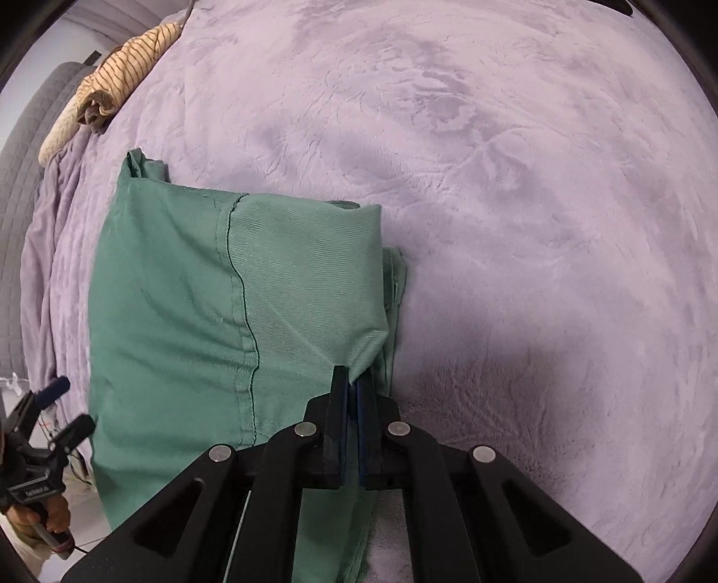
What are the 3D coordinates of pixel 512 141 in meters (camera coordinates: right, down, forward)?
(0.087, -0.090, 0.111)

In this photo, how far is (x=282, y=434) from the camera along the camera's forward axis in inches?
2.93

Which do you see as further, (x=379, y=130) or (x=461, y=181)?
(x=379, y=130)

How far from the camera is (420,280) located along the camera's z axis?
0.116 metres

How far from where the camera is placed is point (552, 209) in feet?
0.324

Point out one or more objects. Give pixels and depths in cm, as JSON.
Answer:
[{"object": "large green woven-cotton garment", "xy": [189, 314], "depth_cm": 14.4}, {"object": "lilac plush blanket", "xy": [515, 202], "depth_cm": 10.6}]

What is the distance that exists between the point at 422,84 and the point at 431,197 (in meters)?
0.095

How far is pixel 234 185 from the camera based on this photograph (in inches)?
6.66

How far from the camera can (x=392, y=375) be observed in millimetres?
119

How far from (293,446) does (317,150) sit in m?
0.159

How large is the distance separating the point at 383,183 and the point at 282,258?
0.206ft

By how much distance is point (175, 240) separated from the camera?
5.62 inches

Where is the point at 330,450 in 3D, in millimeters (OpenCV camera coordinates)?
(-6, 41, 71)

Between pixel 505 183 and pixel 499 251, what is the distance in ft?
0.120

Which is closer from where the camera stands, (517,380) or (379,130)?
(517,380)

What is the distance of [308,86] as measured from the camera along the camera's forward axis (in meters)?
0.160

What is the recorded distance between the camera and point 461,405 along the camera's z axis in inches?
4.15
